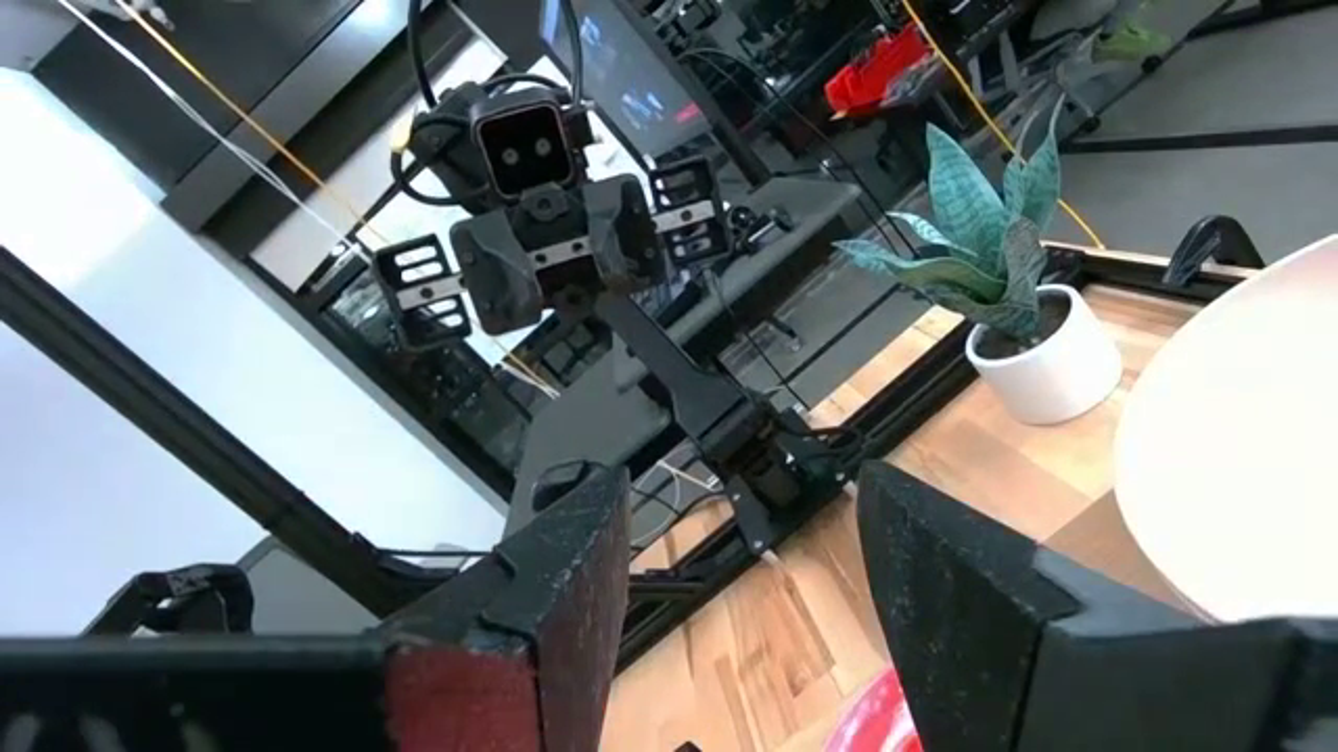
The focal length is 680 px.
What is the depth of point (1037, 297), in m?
0.581
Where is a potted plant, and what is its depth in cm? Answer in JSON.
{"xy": [1042, 354], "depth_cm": 53.1}
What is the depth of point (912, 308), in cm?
287.6
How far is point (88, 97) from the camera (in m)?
3.069
